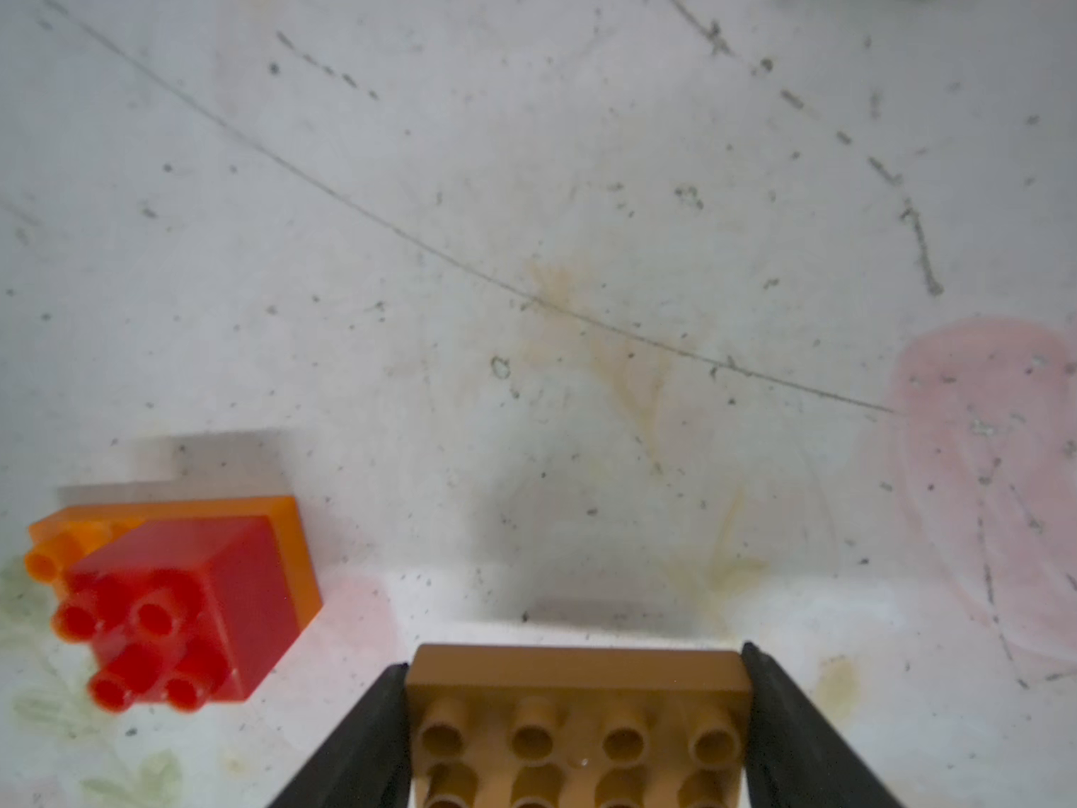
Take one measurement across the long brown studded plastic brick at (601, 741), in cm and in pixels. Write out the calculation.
Physical span ≈ 5.9 cm
Opposite edges: (413, 738), (743, 745)
Span in the image = sqrt((743 - 413)^2 + (745 - 738)^2) = 330 px
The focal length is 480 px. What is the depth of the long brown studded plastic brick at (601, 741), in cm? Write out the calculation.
Distance = focal length * physical span / span in the image = 480 * 5.9 / 330 = 8.6 cm
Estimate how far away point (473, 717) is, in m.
0.09
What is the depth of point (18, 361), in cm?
11.4
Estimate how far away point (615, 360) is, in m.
0.10
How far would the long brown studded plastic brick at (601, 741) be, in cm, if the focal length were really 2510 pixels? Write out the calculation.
Distance = focal length * physical span / span in the image = 2510 * 5.9 / 330 = 44.9 cm
